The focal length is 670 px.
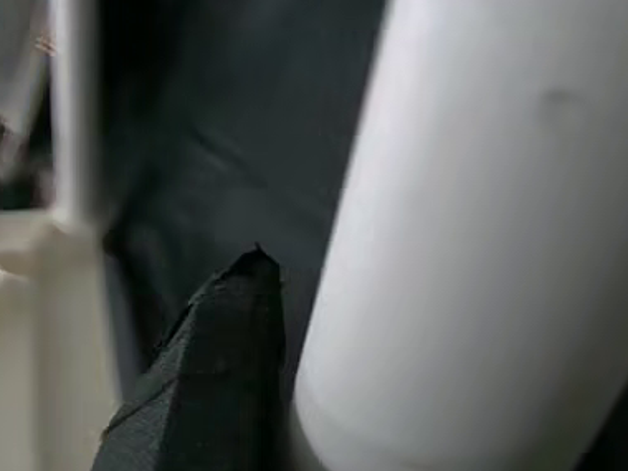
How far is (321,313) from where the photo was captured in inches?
2.48

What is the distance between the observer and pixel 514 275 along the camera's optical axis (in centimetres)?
5.3

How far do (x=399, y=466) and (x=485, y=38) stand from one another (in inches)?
1.45

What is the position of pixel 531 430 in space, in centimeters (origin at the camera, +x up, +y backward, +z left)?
(-1.6, -5.7, -1.8)

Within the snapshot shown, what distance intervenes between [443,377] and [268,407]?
0.021 meters

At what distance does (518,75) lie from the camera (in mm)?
50

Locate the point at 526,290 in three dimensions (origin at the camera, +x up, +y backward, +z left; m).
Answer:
(-0.004, -0.053, -0.017)

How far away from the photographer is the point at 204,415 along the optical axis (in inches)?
2.57

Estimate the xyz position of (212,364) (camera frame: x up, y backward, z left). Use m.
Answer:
(-0.013, -0.071, 0.011)

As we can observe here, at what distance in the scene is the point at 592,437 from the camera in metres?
0.061

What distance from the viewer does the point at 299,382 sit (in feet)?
0.220

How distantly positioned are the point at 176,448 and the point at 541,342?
0.034m

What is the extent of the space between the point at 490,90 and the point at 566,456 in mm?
34

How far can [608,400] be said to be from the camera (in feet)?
0.194

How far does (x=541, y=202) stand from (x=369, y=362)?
20 millimetres

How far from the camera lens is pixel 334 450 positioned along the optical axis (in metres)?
0.063

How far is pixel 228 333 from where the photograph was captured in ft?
0.246
